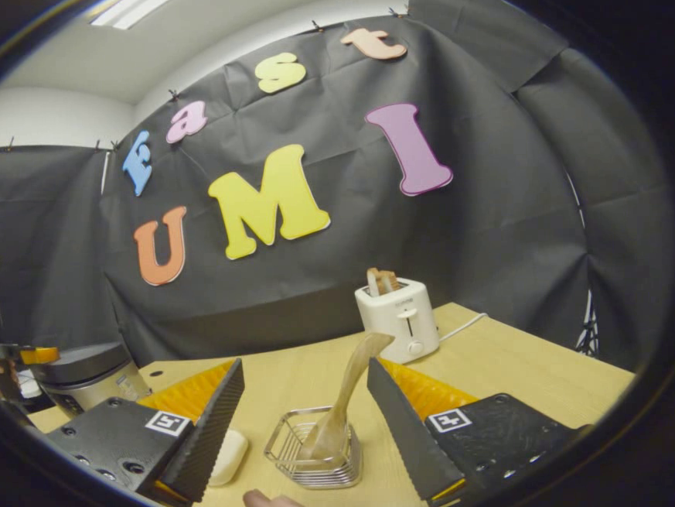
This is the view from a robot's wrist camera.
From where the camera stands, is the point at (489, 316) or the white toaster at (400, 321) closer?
That's the white toaster at (400, 321).
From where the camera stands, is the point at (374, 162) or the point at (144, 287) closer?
That's the point at (374, 162).
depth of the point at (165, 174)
Roughly 0.818 metres.
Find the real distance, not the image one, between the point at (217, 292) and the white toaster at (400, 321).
About 0.589 metres.
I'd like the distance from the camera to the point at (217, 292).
I'd estimate 0.741 metres.
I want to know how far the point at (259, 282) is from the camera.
Approximately 0.721 metres.
